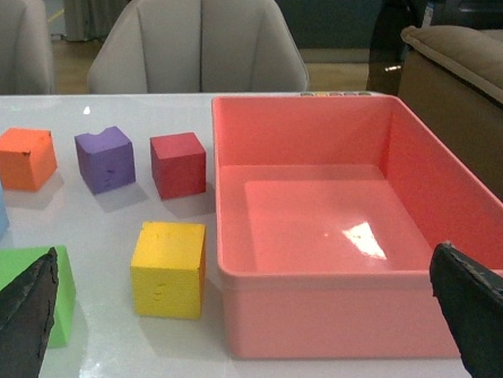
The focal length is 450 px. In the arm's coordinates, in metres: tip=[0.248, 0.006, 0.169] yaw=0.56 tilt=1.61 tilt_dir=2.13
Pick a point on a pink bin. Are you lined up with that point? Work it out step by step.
Pink bin: at (336, 317)
Going straight down, the gripper lands: below the picture
Gap right in the picture ≈ 0.095 m
Gap up in the picture ≈ 0.165 m
Picture right, in the arm's axes = (cos(yaw), sin(yaw)) = (cos(0.56), sin(0.56)) = (0.847, 0.531)
Picture up, in the arm's axes = (-sin(yaw), cos(yaw)) = (-0.531, 0.847)
Move = gap right × picture right + gap up × picture up = 0.095 × (0.847, 0.531) + 0.165 × (-0.531, 0.847) = (-0.007, 0.190) m
Goal = tip + move = (0.248, 0.006) + (-0.007, 0.190) = (0.241, 0.196) m
Length of the move = √((-0.007)² + 0.190²) = 0.190 m
Lined up (within 0.02 m)? 0.190 ≥ 0.02, so no
